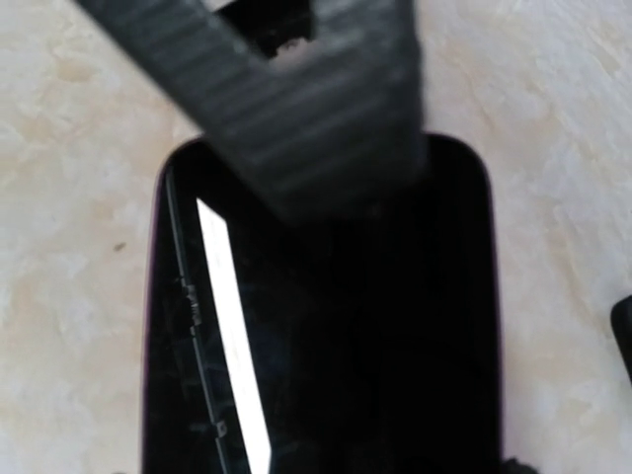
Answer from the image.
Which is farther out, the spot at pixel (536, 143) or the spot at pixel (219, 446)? The spot at pixel (536, 143).
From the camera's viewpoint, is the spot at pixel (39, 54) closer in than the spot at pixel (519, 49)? Yes.
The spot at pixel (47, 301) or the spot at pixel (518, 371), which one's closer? The spot at pixel (47, 301).
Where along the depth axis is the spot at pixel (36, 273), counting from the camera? 17.3 centimetres.
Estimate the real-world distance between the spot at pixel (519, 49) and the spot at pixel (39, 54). 29.4 centimetres.
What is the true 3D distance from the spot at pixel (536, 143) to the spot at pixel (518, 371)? 14.0 centimetres.
